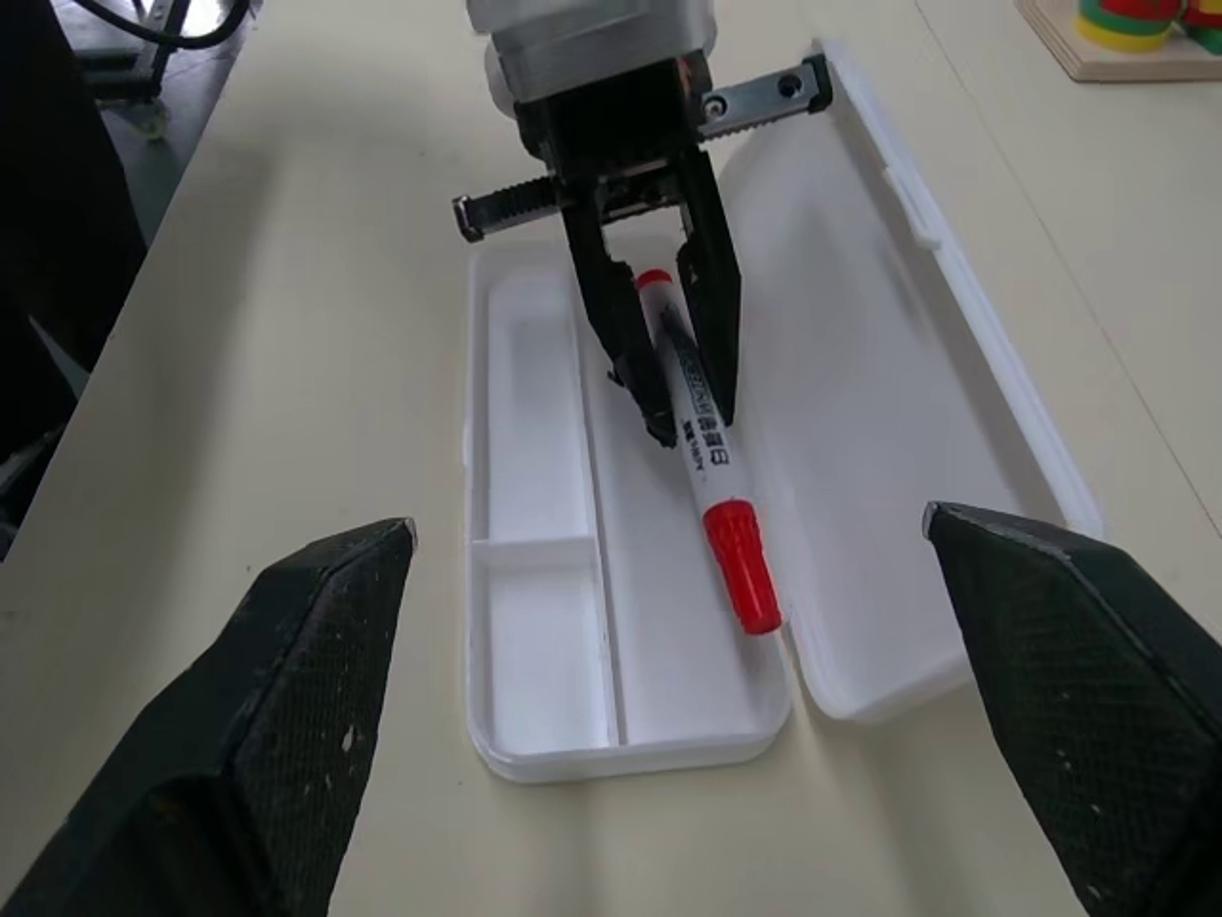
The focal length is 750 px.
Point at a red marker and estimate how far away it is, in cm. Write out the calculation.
Pixel: (718, 488)
Endpoints: (684, 459), (728, 445)
Apparent span = √((728 - 684)² + (459 - 445)²) = 46 px
True span ≈ 1.3 cm
Distance from the camera = focal length × true span / apparent span = 750 × 1.3 / 46 = 21.2 cm
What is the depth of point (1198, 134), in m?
0.382
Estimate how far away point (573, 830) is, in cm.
18.8
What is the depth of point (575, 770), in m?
0.193
